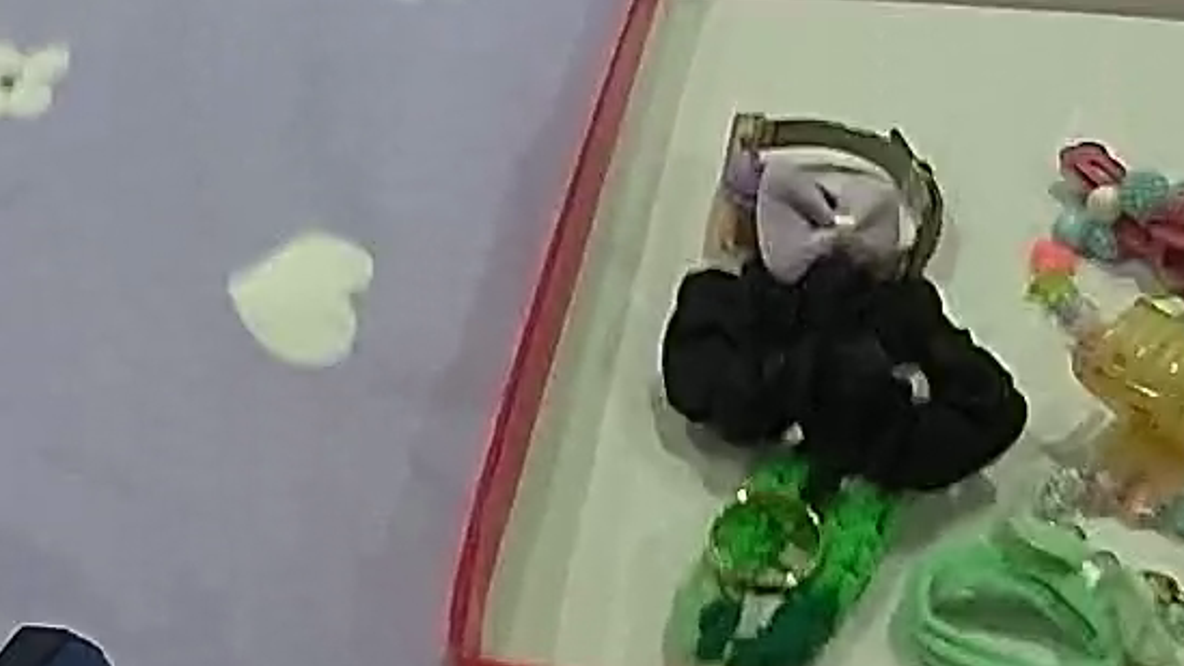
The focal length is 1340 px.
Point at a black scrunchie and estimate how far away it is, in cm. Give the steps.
Pixel: (850, 367)
Edges: (667, 327), (1023, 421)
Span in pixels = sqrt((1023 - 667)^2 + (421 - 327)^2) = 368 px
Real span ≈ 8.3 cm
Depth = focal length * real span / span in pixels = 1340 * 8.3 / 368 = 30.2 cm
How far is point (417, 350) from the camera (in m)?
0.314
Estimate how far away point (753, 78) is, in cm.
41.0
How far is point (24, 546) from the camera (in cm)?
25.8
